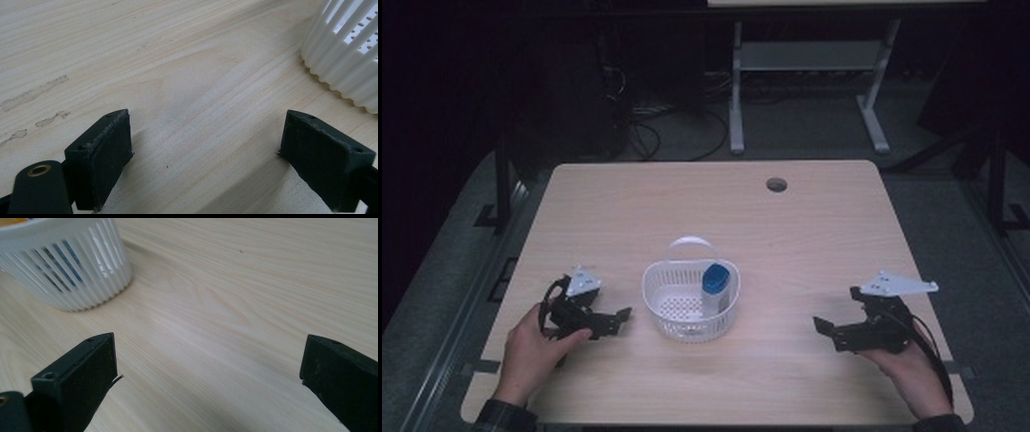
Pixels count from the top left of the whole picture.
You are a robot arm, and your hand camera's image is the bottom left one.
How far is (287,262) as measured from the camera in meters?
0.24

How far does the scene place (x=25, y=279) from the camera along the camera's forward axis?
18.4cm

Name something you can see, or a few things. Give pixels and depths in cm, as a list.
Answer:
- basket wall [67, 267]: 17.8 cm

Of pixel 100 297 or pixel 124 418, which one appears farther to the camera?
pixel 100 297

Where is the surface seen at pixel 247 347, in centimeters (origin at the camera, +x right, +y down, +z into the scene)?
(5.4, 2.1, 17.7)

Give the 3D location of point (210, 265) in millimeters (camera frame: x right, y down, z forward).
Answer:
(28, -77, 252)

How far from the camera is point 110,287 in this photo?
8.60 inches

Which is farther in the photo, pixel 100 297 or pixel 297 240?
pixel 297 240

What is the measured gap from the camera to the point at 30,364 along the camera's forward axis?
19.1 cm

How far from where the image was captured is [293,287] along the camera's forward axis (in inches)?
8.44

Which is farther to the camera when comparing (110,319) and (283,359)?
(110,319)

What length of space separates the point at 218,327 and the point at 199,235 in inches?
6.89

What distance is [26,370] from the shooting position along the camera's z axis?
0.19 meters

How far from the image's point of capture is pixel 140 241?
30.5 cm

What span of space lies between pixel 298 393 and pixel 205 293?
0.438ft

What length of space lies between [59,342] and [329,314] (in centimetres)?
27.6

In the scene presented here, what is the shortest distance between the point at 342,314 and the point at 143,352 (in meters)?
0.20

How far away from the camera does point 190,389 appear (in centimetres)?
16.0
